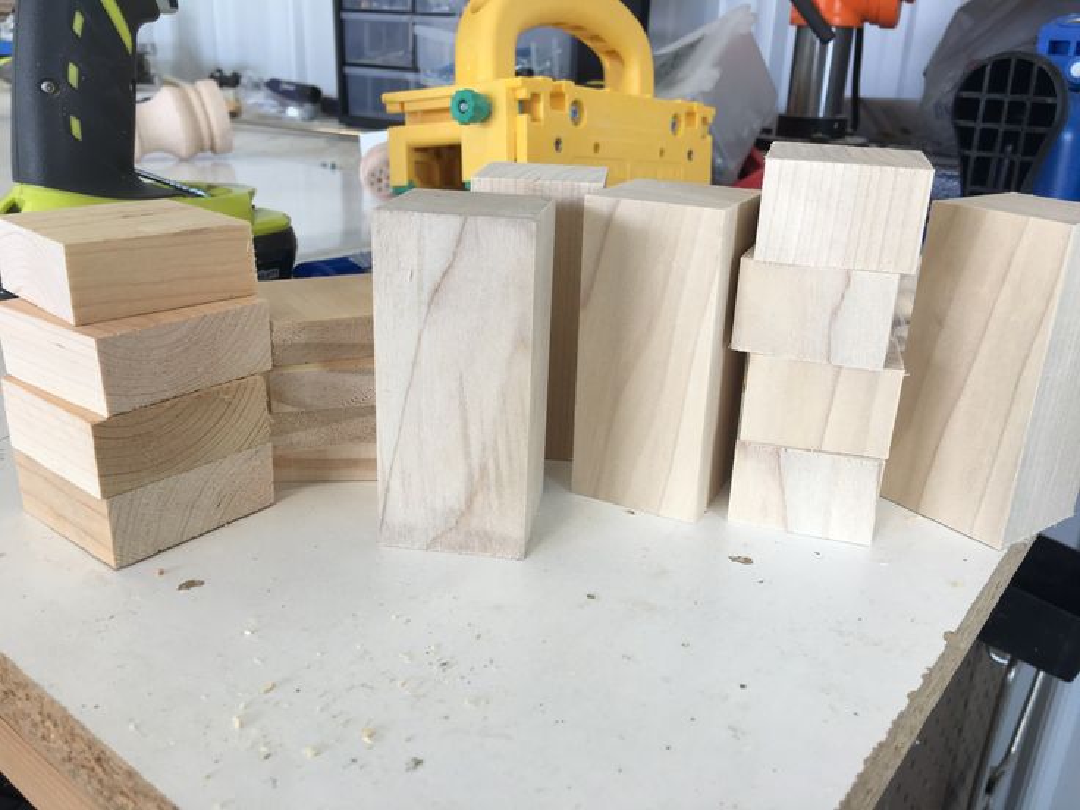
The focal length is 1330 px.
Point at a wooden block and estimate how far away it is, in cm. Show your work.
Position in the image: (462, 369)
Edges: (460, 551), (462, 192)
Size in the image = sqrt((462 - 460)**2 + (551 - 192)**2) = 359 px
True size ~ 14.8 cm
Depth = focal length * true size / size in the image = 1330 * 14.8 / 359 = 54.8 cm
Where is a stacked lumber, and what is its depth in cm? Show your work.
Position in the image: (825, 336)
Edges: (798, 533), (848, 148)
Size in the image = sqrt((848 - 798)**2 + (533 - 148)**2) = 388 px
True size ~ 16.3 cm
Depth = focal length * true size / size in the image = 1330 * 16.3 / 388 = 55.9 cm
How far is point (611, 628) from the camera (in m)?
0.527
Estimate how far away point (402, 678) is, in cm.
50.7
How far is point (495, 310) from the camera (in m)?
0.542
